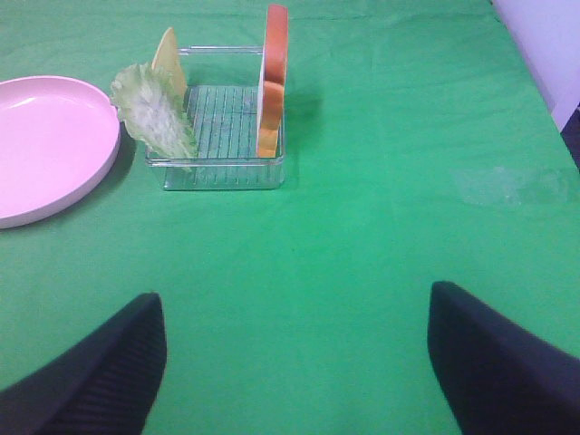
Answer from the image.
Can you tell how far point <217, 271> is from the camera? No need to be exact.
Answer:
40 cm
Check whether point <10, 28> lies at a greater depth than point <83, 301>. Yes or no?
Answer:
yes
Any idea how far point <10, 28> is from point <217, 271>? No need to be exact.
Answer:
51 cm
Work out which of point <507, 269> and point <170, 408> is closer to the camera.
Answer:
point <170, 408>
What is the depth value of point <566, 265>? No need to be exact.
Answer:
41 cm
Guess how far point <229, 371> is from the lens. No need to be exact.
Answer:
34 cm
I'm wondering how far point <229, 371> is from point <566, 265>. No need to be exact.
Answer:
31 cm
